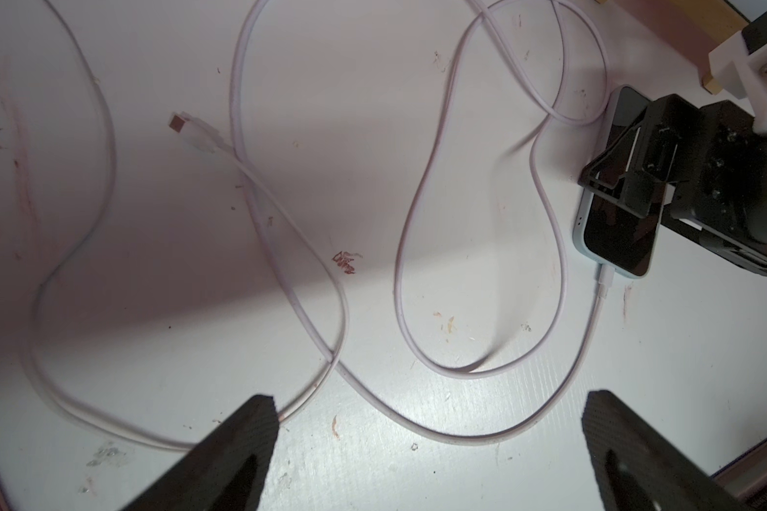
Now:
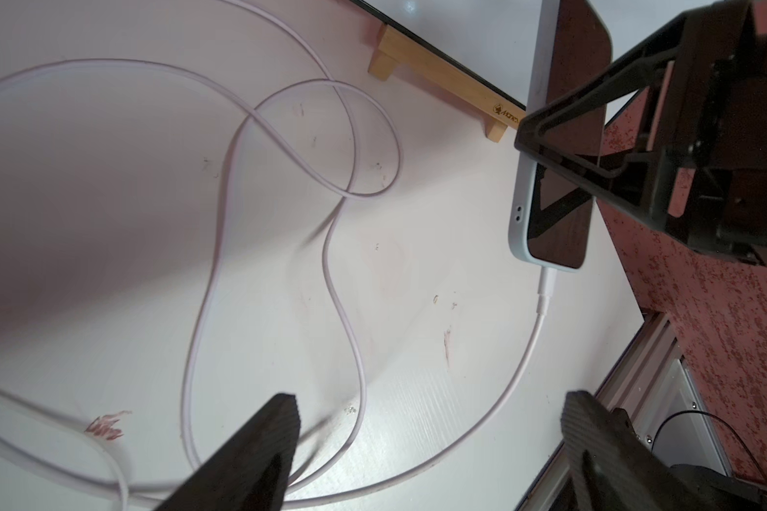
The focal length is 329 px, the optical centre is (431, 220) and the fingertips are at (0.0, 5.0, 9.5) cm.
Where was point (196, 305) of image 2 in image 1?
[415, 183]
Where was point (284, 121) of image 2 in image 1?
[505, 29]
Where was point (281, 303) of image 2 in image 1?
[483, 204]
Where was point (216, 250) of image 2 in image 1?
[437, 139]
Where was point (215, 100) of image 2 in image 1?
out of view
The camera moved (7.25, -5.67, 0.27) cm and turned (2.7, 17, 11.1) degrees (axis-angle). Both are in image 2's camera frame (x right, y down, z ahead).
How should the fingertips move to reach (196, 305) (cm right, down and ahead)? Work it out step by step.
Same point in image 1: (415, 183)
Lens distortion: small
Without the rotation = (415, 183) rotated by (-2.7, -17, -11.1) degrees = (308, 211)
Parallax in x = 308 − 196 = 112 px
Pixels from centre = 308 − 431 = -123 px
Depth = (focal length × move right − pixels from centre × move ahead) / parallax = (329 × 7.25 − (-123) × 0.27) / 112 = (2385.25 − (-33.21)) / 112 = 2418.46 / 112 = 21.6 cm
Right of the camera ≈ -15.4 cm
Down from the camera ≈ 5.2 cm
Offset = (right, down, depth) − fingertips = (-15.4, 5.2, 21.6) − (0.0, 5.0, 9.5) = (-15.4, 0.2, 12.1) cm
Between the fingers? no
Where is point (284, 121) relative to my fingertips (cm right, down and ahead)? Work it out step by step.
Same point in image 1: (505, 29)
Lens distortion: small
Without the rotation = (505, 29) rotated by (-2.7, -17, -11.1) degrees = (371, 49)
Parallax in x = 371 − 284 = 87 px
Pixels from centre = 371 − 431 = -60 px
Depth = (focal length × move right − pixels from centre × move ahead) / parallax = (329 × 7.25 − (-60) × 0.27) / 87 = (2385.25 − (-16.2)) / 87 = 2401.45 / 87 = 27.6 cm
Right of the camera ≈ -12.3 cm
Down from the camera ≈ -7.8 cm
Offset = (right, down, depth) − fingertips = (-12.3, -7.8, 27.6) − (0.0, 5.0, 9.5) = (-12.3, -12.8, 18.1) cm
Between the fingers? no
